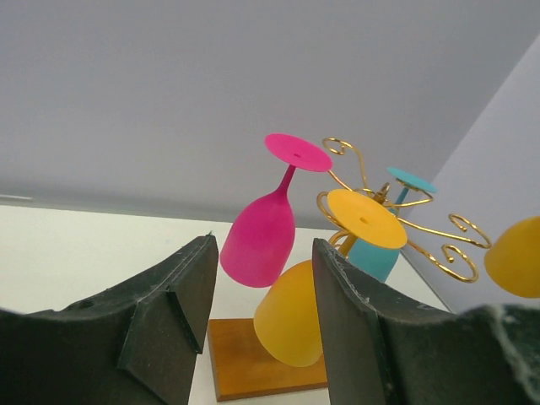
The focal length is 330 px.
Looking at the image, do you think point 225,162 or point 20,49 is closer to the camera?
point 20,49

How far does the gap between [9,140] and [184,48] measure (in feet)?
1.118

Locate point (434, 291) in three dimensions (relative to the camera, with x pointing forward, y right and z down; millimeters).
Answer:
(903, 441, 236)

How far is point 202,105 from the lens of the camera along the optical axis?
63.1 cm

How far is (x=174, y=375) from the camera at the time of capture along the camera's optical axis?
8.9 cm

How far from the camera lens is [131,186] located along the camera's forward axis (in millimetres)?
691

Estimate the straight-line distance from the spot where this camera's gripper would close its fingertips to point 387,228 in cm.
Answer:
16.5

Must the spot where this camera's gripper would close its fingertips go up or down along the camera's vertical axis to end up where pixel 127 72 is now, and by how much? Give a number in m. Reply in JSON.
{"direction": "up", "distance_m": 0.241}

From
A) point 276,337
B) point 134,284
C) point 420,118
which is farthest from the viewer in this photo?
point 420,118

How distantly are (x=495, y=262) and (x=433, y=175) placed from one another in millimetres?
876

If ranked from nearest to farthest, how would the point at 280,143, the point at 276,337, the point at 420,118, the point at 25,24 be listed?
the point at 276,337 → the point at 280,143 → the point at 25,24 → the point at 420,118

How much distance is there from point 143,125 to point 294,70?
0.307 metres

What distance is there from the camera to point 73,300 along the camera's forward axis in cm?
49.3

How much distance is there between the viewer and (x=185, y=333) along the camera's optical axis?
0.325 feet

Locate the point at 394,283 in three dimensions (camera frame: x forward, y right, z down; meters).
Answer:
(0.825, 0.303, 0.196)

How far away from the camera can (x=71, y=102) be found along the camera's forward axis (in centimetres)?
55.5

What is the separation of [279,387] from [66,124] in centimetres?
56.2

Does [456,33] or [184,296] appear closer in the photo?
[184,296]

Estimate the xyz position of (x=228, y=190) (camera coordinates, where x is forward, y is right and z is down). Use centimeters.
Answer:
(77.6, -10.7, -3.6)

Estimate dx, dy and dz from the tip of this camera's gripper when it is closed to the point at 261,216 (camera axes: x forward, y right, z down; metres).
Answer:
(0.220, -0.009, -0.004)

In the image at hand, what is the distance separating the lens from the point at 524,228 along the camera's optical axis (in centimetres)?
17.0

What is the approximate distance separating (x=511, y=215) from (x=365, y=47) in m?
0.522

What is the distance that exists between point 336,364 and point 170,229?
0.650 meters

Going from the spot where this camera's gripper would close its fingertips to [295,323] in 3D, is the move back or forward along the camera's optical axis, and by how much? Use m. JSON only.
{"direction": "forward", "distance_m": 0.158}

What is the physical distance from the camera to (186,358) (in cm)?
10.2

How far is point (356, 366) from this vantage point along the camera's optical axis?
0.065 m

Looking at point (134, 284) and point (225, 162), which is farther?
point (225, 162)
